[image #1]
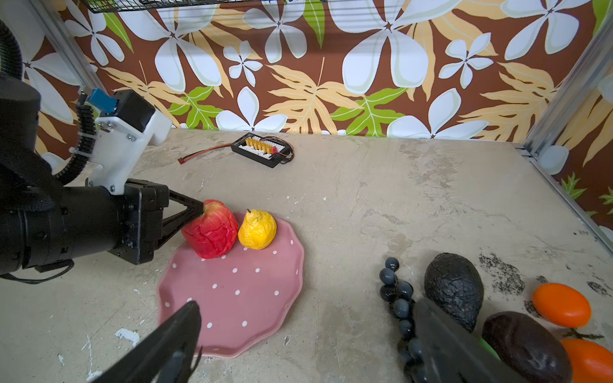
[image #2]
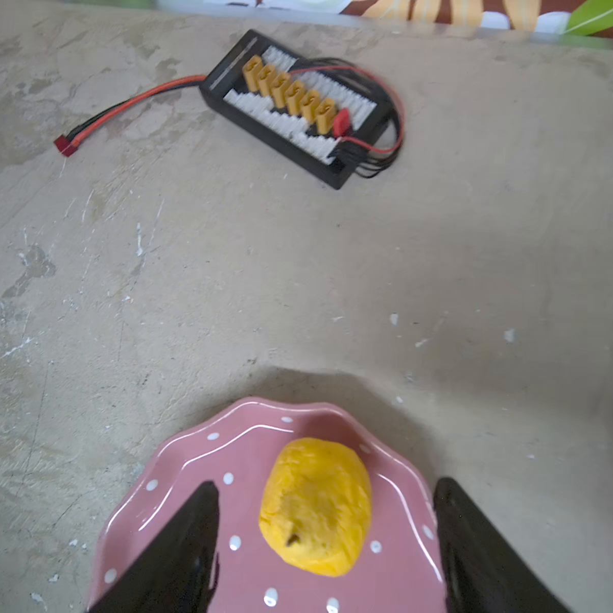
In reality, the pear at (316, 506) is 5 cm wide.
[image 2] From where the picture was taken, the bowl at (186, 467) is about 20 cm away.
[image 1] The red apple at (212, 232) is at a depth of 29 cm.
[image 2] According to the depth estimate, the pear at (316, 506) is 15 cm from the camera.
